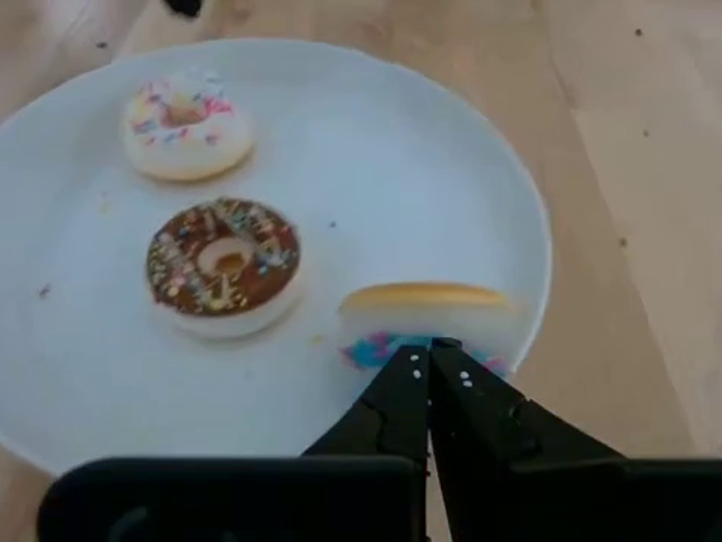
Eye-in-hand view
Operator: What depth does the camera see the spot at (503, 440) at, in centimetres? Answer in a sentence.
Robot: In this image, the depth of the spot at (503, 440) is roughly 6.2 centimetres.
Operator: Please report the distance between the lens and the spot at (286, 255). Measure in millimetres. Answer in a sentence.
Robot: The range from the camera to the spot at (286, 255) is 151 millimetres.
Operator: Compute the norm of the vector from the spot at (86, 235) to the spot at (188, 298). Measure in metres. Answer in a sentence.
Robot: In the real scene, the spot at (86, 235) and the spot at (188, 298) are separated by 0.060 metres, point to point.
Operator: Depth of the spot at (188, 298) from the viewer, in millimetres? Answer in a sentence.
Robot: In this image, the depth of the spot at (188, 298) is roughly 141 millimetres.
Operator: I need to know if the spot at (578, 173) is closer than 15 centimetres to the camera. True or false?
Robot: False.
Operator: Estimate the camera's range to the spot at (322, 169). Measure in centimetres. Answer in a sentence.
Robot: The z-distance from the camera to the spot at (322, 169) is 20.2 centimetres.
